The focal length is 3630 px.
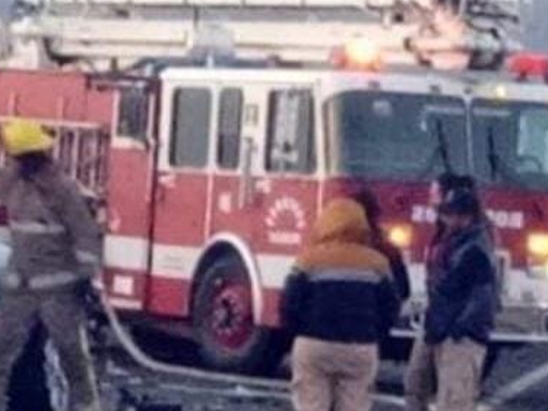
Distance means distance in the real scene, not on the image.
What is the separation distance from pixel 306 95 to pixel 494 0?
10.9 feet

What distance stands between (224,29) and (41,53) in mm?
2248

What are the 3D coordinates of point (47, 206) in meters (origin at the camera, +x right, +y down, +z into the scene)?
(-1.22, 0.01, 19.52)

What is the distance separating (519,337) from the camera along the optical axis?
26425 millimetres

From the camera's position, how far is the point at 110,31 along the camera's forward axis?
30608 mm

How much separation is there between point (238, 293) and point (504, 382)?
2.60 m

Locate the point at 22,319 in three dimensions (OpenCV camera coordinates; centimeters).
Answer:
(-134, 61, 1939)

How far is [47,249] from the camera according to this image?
64.1ft

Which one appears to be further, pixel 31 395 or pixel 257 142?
pixel 257 142

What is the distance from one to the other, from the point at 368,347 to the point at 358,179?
8.47 m

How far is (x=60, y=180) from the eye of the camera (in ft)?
64.5

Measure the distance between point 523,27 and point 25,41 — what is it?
4.22 m

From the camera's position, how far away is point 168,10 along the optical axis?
31.2 metres

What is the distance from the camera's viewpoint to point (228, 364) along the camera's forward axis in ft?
88.4

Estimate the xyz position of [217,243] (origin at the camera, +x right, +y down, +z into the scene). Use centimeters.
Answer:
(-43, 29, 2736)

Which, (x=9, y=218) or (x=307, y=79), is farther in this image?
(x=307, y=79)

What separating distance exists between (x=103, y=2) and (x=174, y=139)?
3.97 meters

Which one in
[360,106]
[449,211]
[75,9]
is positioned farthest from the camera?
[75,9]

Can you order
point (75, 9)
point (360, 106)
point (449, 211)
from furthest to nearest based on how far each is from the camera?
1. point (75, 9)
2. point (360, 106)
3. point (449, 211)

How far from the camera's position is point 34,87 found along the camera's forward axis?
2983 cm

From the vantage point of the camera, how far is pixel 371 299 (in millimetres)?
17505

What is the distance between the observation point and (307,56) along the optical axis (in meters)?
29.0

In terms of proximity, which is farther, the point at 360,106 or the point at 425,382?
the point at 360,106
